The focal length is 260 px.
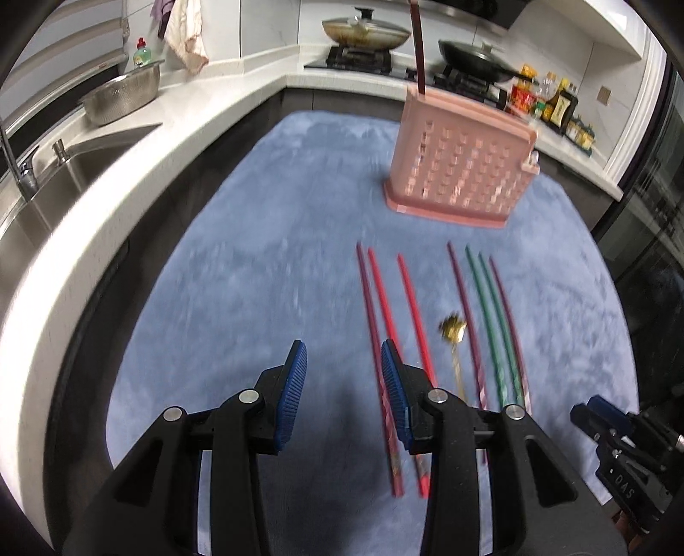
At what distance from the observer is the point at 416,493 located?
0.480ft

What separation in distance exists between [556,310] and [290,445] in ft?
1.108

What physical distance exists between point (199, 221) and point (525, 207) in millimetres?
508

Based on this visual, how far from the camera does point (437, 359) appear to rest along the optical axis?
0.213 m

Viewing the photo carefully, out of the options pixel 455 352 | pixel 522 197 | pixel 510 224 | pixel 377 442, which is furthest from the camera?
pixel 522 197

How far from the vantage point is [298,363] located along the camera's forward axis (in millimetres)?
109

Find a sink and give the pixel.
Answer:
[64, 180]

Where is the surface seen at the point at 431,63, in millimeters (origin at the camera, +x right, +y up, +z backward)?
(406, 977, -850)

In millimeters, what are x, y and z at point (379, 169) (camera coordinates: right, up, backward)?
(55, 162, -369)

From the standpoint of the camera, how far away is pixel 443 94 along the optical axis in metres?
0.235

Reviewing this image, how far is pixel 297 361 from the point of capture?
107mm

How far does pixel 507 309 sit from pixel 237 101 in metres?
0.545

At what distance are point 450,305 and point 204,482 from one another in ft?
0.893

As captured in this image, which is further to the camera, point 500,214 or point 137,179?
point 500,214

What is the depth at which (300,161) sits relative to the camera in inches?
14.34

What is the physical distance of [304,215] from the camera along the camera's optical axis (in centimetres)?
29.7

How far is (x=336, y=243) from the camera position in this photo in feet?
0.908

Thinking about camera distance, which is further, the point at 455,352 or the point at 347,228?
the point at 347,228

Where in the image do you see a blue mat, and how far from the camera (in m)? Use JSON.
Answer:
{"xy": [256, 256], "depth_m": 0.258}
